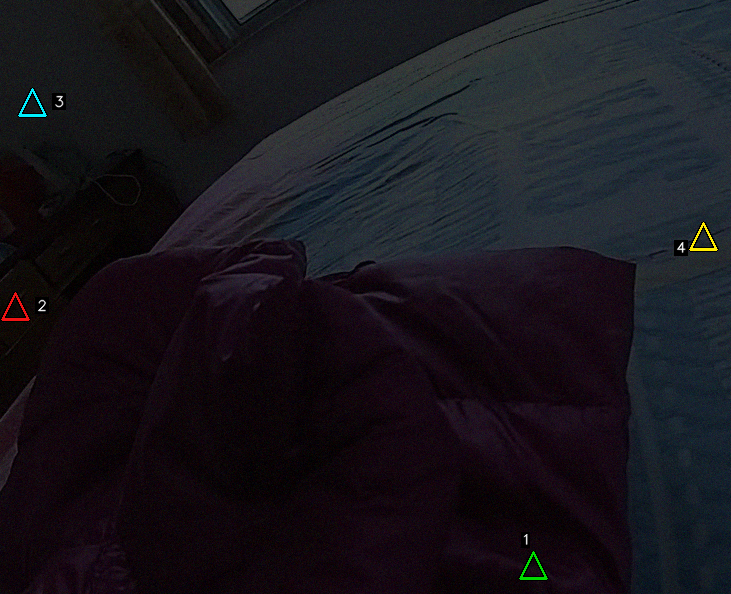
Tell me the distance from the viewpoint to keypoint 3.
Somewhere near 221.9 centimetres.
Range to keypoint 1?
I'd estimate 9.0 centimetres.
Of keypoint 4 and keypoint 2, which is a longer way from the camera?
Keypoint 2 lies farther out.
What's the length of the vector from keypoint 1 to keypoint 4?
Straight line: 17.3 centimetres.
